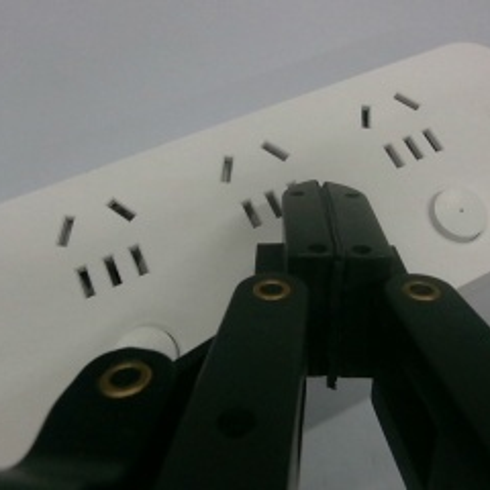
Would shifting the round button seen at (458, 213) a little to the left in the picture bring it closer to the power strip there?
Yes
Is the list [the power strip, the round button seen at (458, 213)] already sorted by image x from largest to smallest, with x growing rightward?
No
